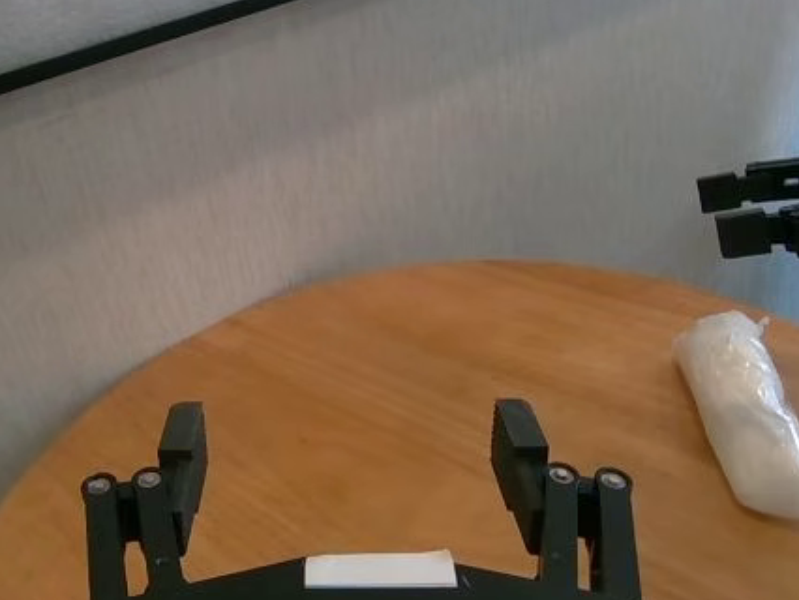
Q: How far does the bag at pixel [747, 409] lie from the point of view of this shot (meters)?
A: 0.392m.
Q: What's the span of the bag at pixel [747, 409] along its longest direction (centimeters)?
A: 12.4cm.
